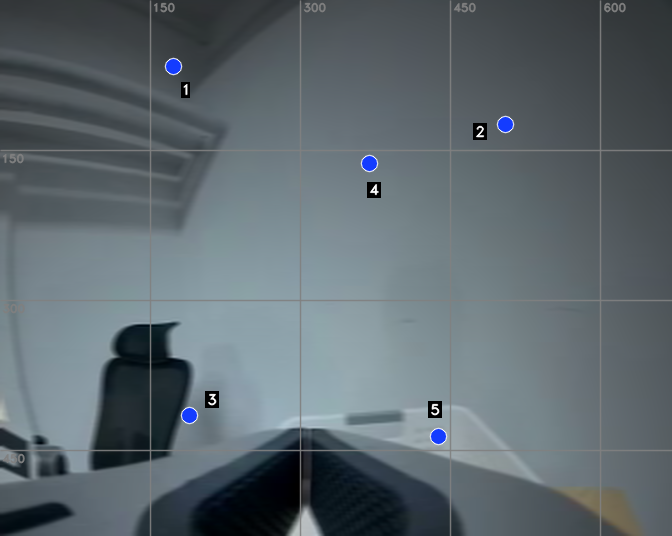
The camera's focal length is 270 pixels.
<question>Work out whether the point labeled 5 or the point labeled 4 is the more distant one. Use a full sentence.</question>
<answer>Of the two, the point labeled 5 and the point labeled 4, the farther is the point labeled 4.</answer>
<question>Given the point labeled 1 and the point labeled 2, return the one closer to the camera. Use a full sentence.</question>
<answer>Between the point labeled 1 and the point labeled 2, the one that comes first in depth is the point labeled 2.</answer>
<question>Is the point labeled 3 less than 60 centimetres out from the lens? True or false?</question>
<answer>False.</answer>
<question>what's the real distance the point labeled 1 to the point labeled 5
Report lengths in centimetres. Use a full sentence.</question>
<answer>Taking depth into account, the point labeled 1 and the point labeled 5 are 219.3 centimetres apart.</answer>
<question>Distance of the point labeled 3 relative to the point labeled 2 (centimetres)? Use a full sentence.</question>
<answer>In the real scene, the point labeled 2 and the point labeled 3 are separated by 211.5 centimetres, point to point.</answer>
